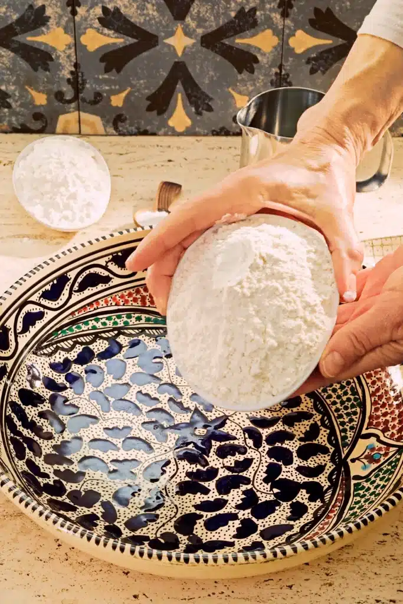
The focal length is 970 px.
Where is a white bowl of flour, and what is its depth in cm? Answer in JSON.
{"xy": [252, 309], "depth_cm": 60.4}
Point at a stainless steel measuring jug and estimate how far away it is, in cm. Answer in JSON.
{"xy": [281, 130], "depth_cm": 85.5}
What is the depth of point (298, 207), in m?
0.661
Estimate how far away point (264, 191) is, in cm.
65.6
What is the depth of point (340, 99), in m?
0.701
